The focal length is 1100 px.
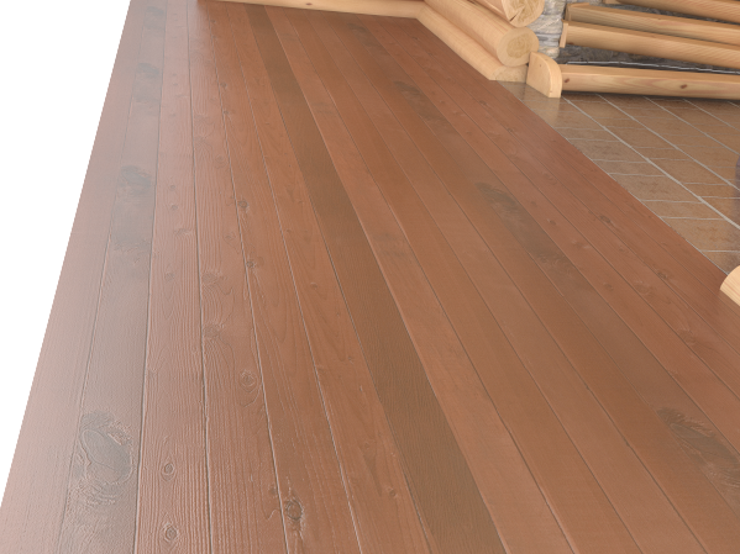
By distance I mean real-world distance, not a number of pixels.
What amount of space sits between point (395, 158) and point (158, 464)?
11.9ft

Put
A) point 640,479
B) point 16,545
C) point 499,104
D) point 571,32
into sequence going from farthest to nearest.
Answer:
point 571,32 → point 499,104 → point 640,479 → point 16,545

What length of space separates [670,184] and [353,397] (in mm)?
3616

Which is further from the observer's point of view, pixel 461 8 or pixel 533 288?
pixel 461 8

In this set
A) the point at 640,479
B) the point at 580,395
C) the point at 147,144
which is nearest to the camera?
the point at 640,479

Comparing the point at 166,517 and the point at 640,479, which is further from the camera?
the point at 640,479

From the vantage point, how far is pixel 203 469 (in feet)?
10.7

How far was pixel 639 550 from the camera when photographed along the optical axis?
3.04 m

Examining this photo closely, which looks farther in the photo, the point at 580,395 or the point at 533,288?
the point at 533,288

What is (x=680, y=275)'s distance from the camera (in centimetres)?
514

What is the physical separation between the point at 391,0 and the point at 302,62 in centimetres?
324

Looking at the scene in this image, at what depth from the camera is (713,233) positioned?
580 cm

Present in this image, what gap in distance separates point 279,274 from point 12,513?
192 centimetres

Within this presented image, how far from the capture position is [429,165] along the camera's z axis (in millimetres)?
6492

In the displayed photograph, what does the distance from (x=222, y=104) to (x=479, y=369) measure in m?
3.94

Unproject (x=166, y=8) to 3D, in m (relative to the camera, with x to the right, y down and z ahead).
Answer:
(-1.96, -2.61, 10.76)

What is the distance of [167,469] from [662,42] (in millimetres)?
7288

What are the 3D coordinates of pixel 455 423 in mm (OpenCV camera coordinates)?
(283, 487, 3625)

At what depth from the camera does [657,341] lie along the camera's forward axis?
173 inches

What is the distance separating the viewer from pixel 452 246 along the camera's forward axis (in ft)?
17.2

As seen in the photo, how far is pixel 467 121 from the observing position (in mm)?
7650

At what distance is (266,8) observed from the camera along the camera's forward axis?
11428mm

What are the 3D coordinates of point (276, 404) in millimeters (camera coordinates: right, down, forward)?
(-307, 419, 3649)
